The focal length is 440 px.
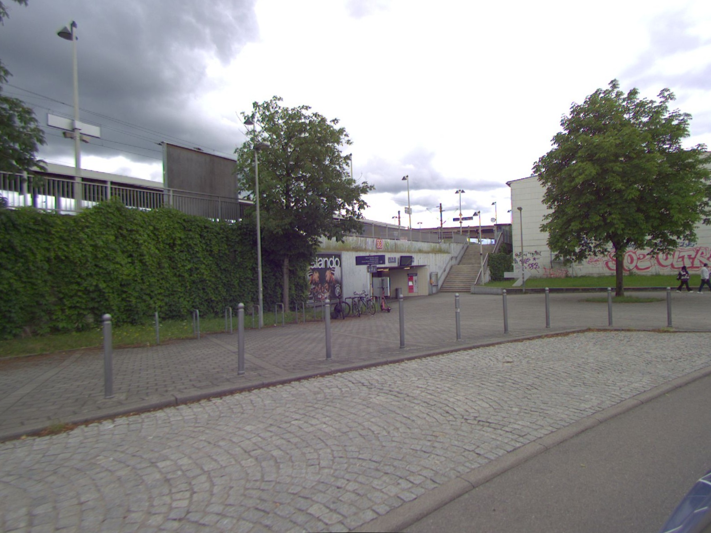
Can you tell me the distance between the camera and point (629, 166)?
20.7 meters

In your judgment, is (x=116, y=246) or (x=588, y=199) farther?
(x=588, y=199)

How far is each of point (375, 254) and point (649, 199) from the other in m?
15.7

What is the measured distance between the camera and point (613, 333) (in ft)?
29.9

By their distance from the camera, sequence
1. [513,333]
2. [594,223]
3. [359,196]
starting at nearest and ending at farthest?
[513,333]
[359,196]
[594,223]

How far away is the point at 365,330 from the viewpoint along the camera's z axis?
11.9 metres

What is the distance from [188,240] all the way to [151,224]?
1.44 metres

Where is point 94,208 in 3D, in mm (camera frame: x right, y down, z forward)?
(-8066, -1744, 13689)

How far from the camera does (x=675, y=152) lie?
22.1 meters

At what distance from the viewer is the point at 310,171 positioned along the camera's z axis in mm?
16807

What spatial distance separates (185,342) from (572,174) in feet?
64.6

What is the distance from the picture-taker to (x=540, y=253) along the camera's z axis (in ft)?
127

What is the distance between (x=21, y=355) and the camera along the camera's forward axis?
374 inches

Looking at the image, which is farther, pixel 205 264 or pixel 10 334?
pixel 205 264

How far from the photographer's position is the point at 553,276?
3812 centimetres

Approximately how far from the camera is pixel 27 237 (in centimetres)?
1183

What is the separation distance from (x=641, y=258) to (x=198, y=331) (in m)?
35.2

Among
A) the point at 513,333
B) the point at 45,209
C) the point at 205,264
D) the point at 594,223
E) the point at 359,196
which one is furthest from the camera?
the point at 594,223

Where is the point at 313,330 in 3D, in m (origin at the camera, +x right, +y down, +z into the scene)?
(-1.19, 1.77, 12.77)

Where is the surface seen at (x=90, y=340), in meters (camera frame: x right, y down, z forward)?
(-6.83, 1.84, 11.46)

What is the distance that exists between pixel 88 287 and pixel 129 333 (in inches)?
71.8

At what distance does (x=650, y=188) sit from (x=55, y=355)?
2481 cm

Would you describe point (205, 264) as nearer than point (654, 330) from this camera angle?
No
